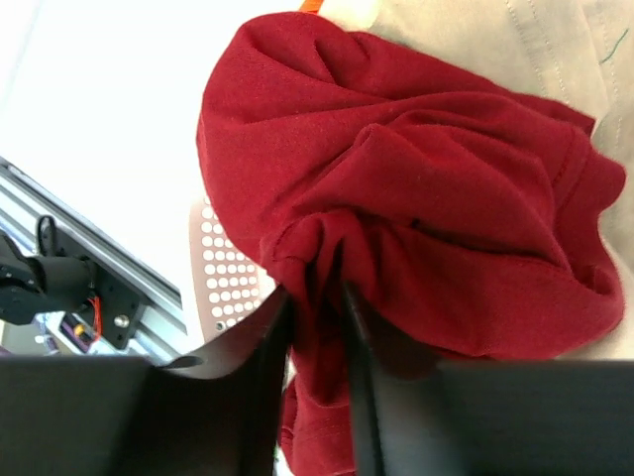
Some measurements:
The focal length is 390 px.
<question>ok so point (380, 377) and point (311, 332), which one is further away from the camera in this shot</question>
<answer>Point (311, 332).</answer>
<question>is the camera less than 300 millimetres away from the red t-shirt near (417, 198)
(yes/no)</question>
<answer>Yes.</answer>
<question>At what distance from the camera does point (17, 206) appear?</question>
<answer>537 millimetres.</answer>
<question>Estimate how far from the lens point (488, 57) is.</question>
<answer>167 millimetres.</answer>
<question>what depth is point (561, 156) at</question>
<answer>145 millimetres.</answer>
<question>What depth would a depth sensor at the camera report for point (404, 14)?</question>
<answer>170 millimetres.</answer>
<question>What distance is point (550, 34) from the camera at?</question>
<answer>158 millimetres.</answer>
